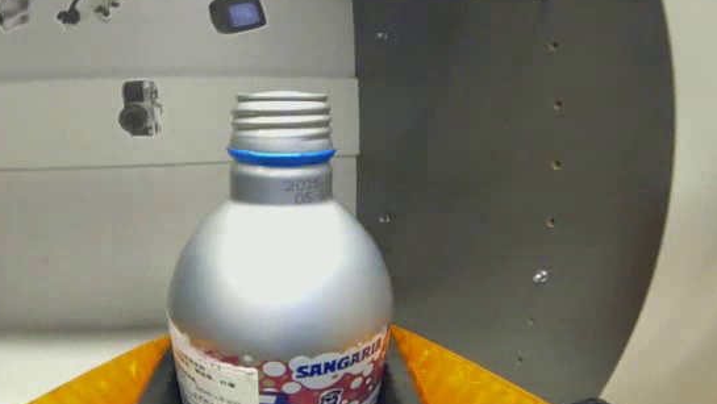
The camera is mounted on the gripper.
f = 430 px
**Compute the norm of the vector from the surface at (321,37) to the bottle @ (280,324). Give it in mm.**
Approx. 277 millimeters

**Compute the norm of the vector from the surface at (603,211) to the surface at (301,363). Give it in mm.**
Approx. 138 millimeters

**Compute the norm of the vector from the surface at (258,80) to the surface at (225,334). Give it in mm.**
Approx. 243 millimeters

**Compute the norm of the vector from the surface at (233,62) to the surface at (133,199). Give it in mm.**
Approx. 134 millimeters

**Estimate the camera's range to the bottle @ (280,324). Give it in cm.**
Approx. 9.1 centimeters

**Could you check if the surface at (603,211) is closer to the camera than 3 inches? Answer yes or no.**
No

